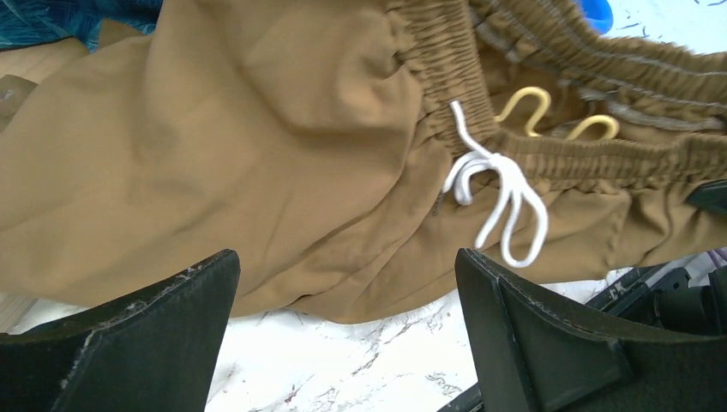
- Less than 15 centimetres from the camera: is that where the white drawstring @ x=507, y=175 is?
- No
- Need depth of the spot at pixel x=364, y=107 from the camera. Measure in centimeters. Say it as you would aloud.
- Twenty-two centimetres
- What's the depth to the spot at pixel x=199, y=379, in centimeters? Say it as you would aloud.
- Eleven centimetres
